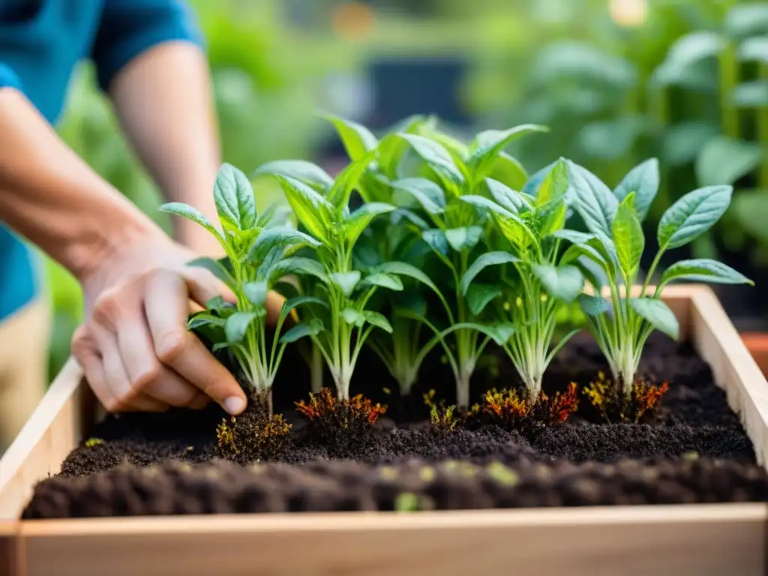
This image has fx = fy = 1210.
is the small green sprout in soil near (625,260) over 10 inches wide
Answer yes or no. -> No.
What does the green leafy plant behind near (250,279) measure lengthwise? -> Approx. 5.6 inches.
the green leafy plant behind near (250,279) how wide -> Approx. 3.4 inches.
